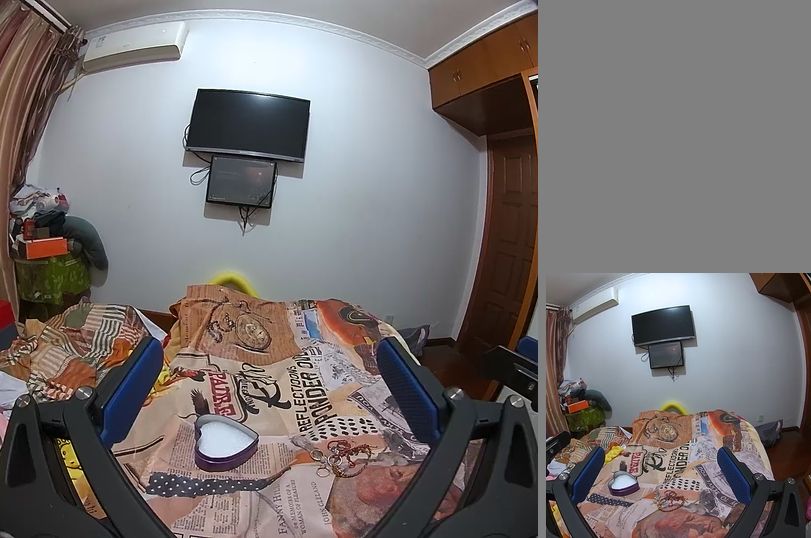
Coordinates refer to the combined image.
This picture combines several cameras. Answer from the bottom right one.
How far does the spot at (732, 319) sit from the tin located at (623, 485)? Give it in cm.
185.5 cm
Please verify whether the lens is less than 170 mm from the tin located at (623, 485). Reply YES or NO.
NO
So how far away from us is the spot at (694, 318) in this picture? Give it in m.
1.366 m
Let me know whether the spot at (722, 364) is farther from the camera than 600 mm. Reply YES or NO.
YES
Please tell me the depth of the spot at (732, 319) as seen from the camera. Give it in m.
1.312 m
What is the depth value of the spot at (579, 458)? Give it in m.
0.712 m
